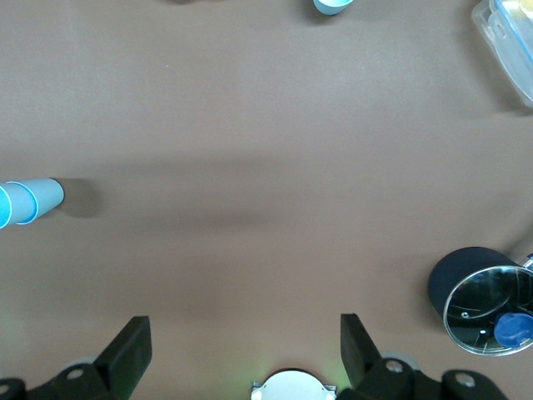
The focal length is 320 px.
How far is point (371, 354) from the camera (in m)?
0.12
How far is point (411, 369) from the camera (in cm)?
10.3
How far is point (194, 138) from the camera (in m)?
0.58
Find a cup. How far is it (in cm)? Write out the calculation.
Location: (478, 287)
Opposite edges: (480, 247), (480, 354)
Apparent size = 354 - 247 = 107 px
Physical size ≈ 18.7 cm
Distance from the camera = focal length × physical size / apparent size = 320 × 18.7 / 107 = 55.9 cm
